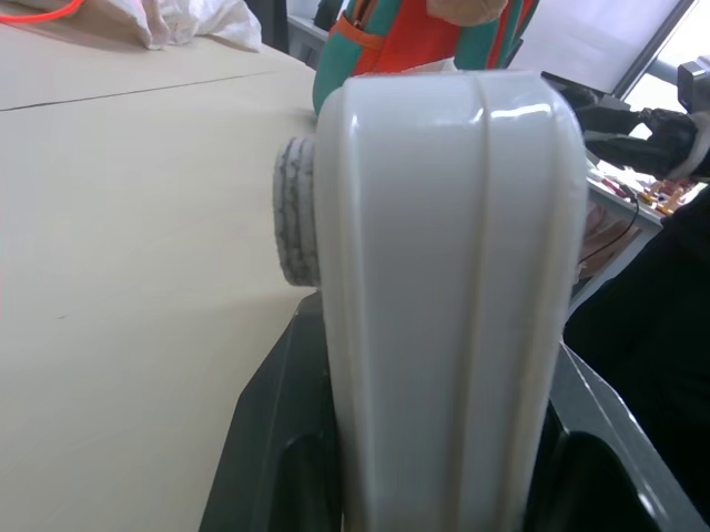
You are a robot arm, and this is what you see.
Checking: how far is point (66, 23) from my camera right now? Roughly is fine.
38 centimeters
what is distance between point (66, 23) and point (189, 44)
Roughly is fine.
14 centimeters
From where this photo was taken, how far away is point (626, 418)? Roughly is fine.
6 centimeters
Determine the distance from point (159, 58) to point (155, 54). Roughly is fine.
1 centimeter
At what distance from the camera does point (155, 54) appear? Roughly is fine.
42 centimeters
Give me the range from the camera to point (60, 31). Roughly is fine.
36 centimeters
